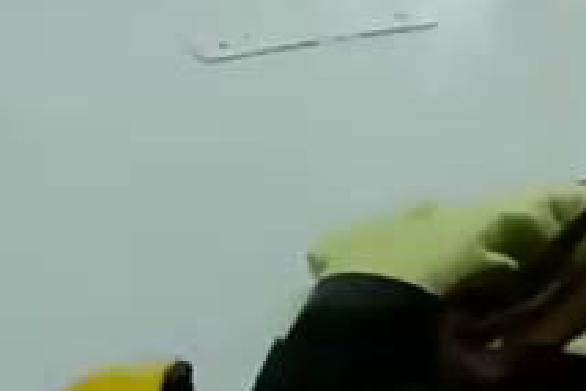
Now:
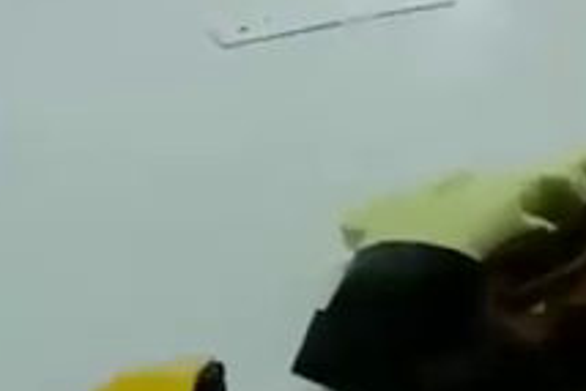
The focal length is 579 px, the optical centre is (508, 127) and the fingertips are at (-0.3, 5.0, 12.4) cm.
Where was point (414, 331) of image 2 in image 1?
[371, 363]
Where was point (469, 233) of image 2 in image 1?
[429, 268]
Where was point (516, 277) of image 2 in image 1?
[475, 312]
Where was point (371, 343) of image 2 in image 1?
[327, 373]
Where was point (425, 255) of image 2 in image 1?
[384, 288]
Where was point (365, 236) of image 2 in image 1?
[327, 266]
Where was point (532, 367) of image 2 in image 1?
out of view
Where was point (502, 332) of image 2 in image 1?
[459, 367]
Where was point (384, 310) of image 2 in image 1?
[342, 341]
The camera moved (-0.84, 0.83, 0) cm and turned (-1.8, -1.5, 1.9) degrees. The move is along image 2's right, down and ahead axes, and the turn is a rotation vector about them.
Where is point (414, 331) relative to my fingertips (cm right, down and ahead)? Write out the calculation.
In image 1: (371, 363)
Lens distortion: too large to triangulate
Depth by eye: about 21.9 cm
Right of the camera: about -3.8 cm
Down from the camera: about 8.2 cm
From the fingertips = (right, down, depth) - fingertips = (-3.8, 8.2, 21.9) - (-0.3, 5.0, 12.4) = (-3.5, 3.2, 9.5) cm
If I closed now, would that point be between the fingertips? no
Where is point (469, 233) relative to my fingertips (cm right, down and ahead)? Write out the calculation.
In image 1: (429, 268)
Lens distortion: small
Corrected for the turn = (429, 268) rotated by (1.8, 1.5, -1.9) degrees = (449, 251)
Disparity in x = 449 - 469 = -20 px
Pixels from centre = 449 - 508 = -59 px
Depth = (focal length * move right - pixels from centre * move ahead) / disparity = (579 * (-0.84) - (-59) * 0) / (-20) = (-486.36 - 0) / (-20) = -486.36 / (-20) = 24.3 cm
Right of the camera = (x - centre x) * depth / focal length = (469 - 508) * 24.3 / 579 = -1.6 cm
Down from the camera = (y - centre y) * depth / focal length = (233 - 127) * 24.3 / 579 = 4.4 cm
From the fingertips = (right, down, depth) - fingertips = (-1.6, 4.4, 24.3) - (-0.3, 5.0, 12.4) = (-1.3, -0.6, 11.9) cm
If I closed now, would that point be between the fingertips? no
